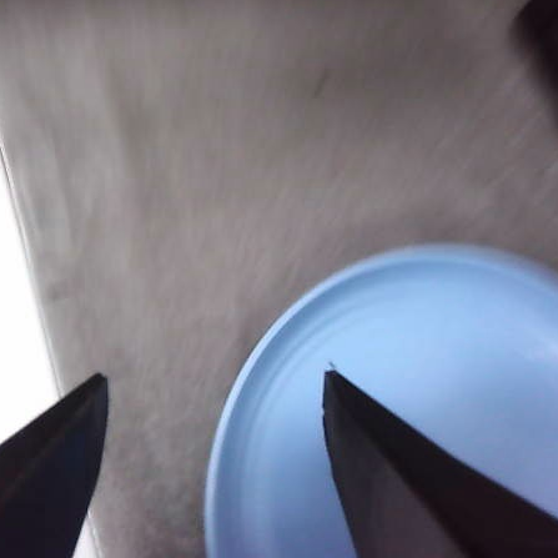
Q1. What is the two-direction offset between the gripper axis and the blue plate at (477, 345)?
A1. right 114 millimeters, down 54 millimeters

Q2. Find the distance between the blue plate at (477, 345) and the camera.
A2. approx. 248 millimeters

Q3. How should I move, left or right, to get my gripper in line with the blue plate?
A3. right

